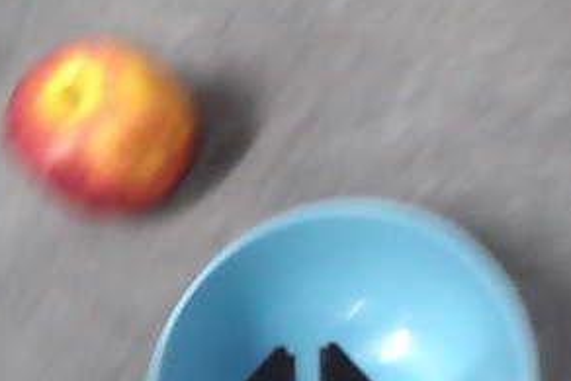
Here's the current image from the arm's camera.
Estimate the apple seen at column 102, row 124's real width, not how big it looks in the image. In millimeters, please. Roughly is fine. Digits only. -> 79
What is the distance between the camera and the apple seen at column 102, row 124? In millimeters, please. Roughly is fine. Digits only. -> 349
Quick one: depth of the blue bowl seen at column 415, row 370? In millimeters, please. Roughly is fine. Digits only. -> 309
